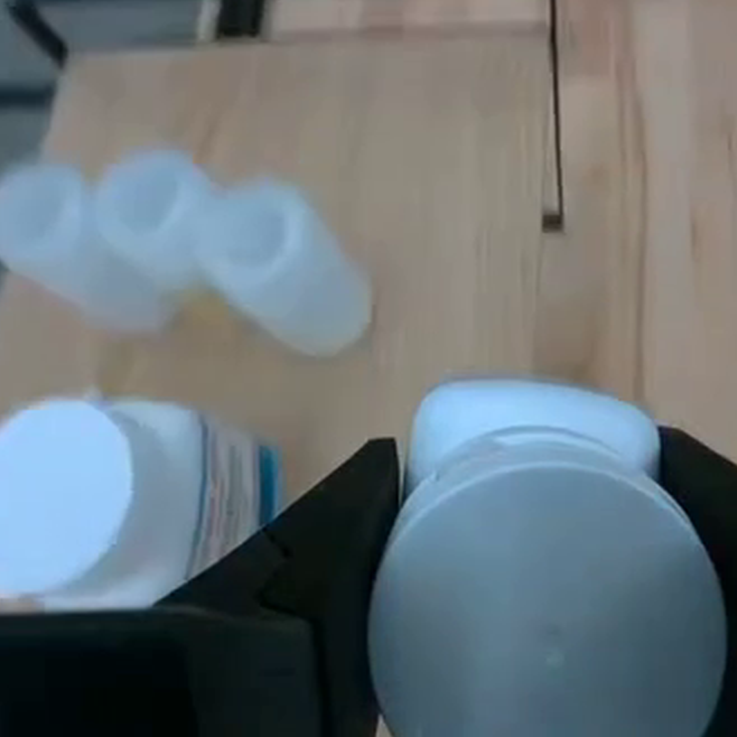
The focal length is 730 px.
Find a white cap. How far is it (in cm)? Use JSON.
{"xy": [540, 605], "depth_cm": 7.5}
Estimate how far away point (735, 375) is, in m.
0.359
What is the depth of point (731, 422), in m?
0.352
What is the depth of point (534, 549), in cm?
7.5
